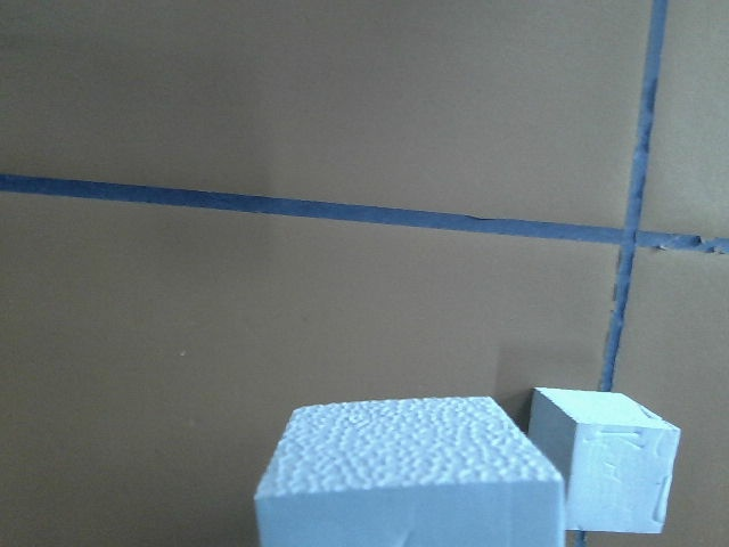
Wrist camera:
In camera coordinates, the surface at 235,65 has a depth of 11.9 in.
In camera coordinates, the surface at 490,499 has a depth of 4.4 in.
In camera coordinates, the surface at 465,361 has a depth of 13.1 in.
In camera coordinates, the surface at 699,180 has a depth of 13.2 in.
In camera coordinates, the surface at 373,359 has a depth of 12.9 in.
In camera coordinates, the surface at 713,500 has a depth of 14.2 in.
